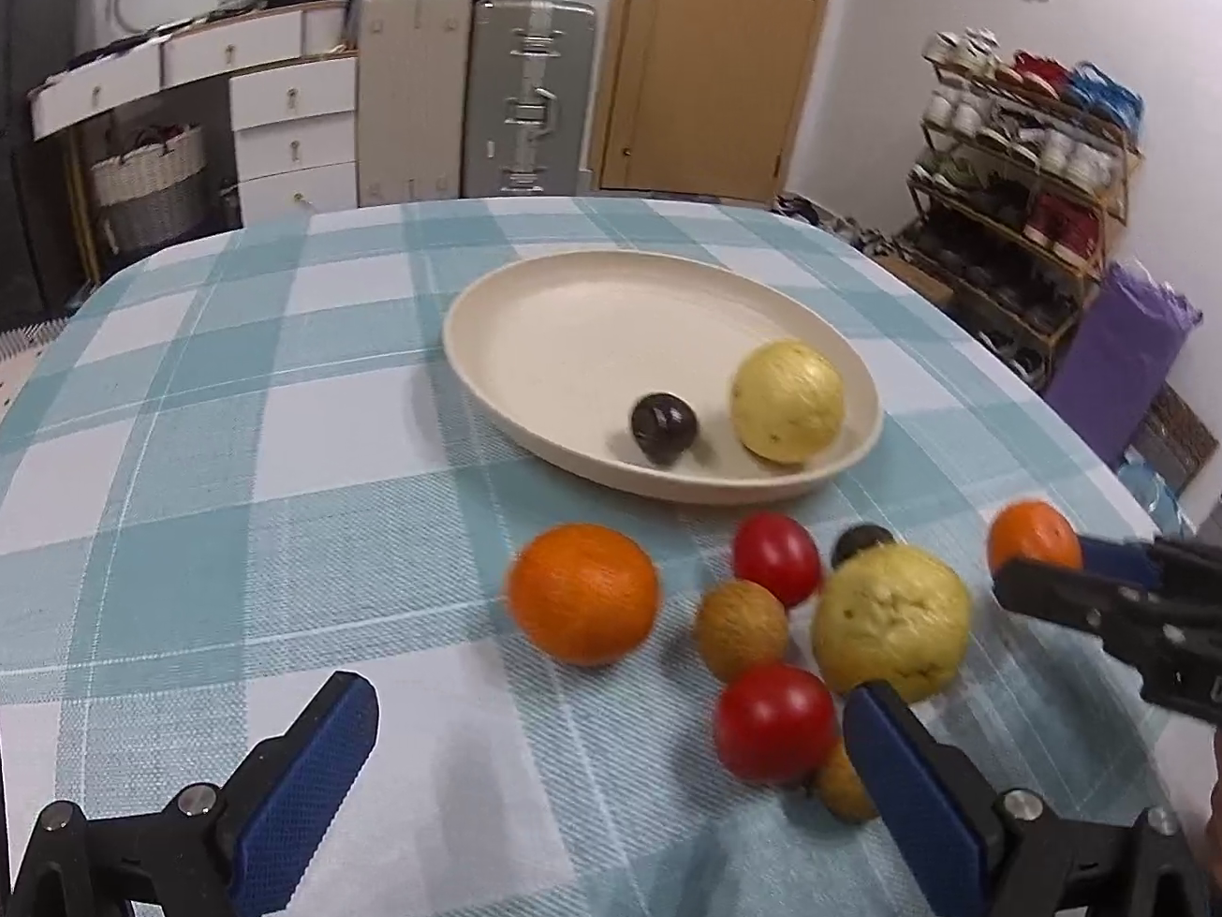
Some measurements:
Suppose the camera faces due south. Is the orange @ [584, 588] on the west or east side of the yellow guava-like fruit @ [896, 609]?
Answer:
East
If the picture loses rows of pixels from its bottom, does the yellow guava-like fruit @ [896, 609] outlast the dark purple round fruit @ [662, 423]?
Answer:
No
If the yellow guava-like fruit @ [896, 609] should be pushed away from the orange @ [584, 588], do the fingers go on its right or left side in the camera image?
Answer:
Left
